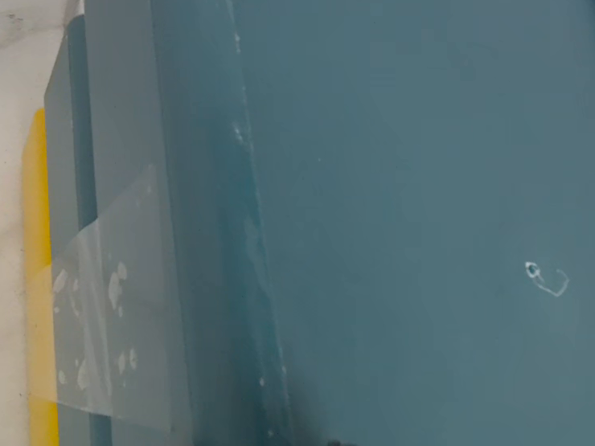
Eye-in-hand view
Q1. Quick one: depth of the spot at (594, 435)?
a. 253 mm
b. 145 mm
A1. b

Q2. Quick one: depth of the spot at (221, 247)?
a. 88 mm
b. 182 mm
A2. a

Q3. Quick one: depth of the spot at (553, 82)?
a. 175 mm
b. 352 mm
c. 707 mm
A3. a

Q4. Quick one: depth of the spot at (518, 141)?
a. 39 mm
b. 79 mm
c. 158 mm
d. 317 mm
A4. c

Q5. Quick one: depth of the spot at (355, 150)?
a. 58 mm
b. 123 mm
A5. b

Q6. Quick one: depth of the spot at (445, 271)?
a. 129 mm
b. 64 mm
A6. a

